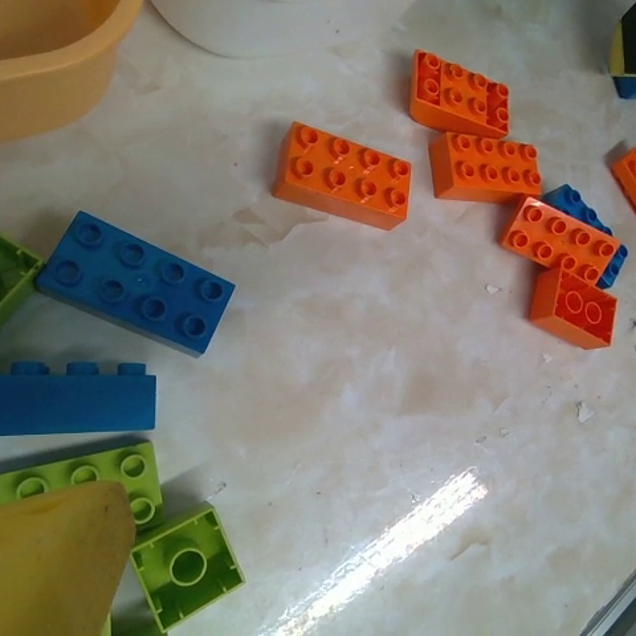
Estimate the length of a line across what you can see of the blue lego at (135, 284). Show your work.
True size ≈ 3.3 cm
Endpoints: (117, 323), (154, 246)
Size in the image = √((154 - 117)² + (323 - 246)²) = 85 px
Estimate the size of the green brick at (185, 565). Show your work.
True size ≈ 3.3 cm
Endpoints: (165, 523), (204, 606)
Size in the image = √((204 - 165)² + (606 - 523)²) = 92 px
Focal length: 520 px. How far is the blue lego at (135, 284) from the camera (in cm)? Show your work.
Depth = focal length × true size / size in the image = 520 × 3.3 / 85 = 20.2 cm
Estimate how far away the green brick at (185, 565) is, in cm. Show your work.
Depth = focal length × true size / size in the image = 520 × 3.3 / 92 = 18.7 cm
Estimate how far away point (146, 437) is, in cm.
20.7
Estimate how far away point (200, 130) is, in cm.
23.9
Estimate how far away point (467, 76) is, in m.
0.297
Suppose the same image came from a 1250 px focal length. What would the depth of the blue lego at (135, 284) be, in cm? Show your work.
Depth = focal length × true size / size in the image = 1250 × 3.3 / 85 = 48.5 cm
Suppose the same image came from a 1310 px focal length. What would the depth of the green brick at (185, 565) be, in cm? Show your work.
Depth = focal length × true size / size in the image = 1310 × 3.3 / 92 = 47.0 cm
